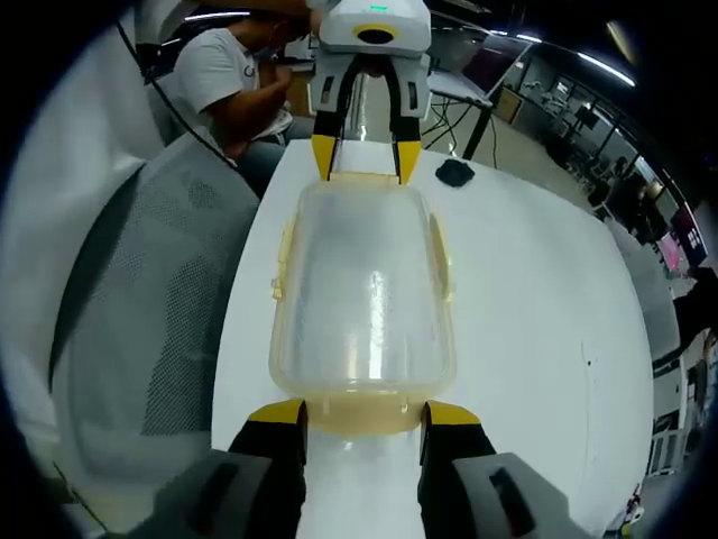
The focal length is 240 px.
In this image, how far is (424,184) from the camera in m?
0.404

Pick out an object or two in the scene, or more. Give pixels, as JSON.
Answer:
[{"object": "person", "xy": [226, 79]}]

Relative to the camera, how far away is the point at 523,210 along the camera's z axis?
16.73 inches

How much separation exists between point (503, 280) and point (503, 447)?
247mm

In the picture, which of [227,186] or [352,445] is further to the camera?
[227,186]

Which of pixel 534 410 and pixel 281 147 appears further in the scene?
pixel 281 147

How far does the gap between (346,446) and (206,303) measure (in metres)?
0.238

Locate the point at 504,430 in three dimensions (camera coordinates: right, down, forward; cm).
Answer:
(18.3, 18.6, 21.5)

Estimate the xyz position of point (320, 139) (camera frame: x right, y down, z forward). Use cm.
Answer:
(-3.5, -12.8, 18.0)

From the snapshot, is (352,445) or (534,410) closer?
(352,445)

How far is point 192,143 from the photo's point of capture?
8.70 inches

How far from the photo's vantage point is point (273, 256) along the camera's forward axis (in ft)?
0.970

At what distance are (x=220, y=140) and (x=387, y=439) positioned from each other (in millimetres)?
823

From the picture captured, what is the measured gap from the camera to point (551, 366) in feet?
0.853

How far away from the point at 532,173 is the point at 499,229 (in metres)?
2.612

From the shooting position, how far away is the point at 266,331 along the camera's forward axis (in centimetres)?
24.9

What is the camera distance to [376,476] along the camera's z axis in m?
0.187

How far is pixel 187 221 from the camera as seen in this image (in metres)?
0.235
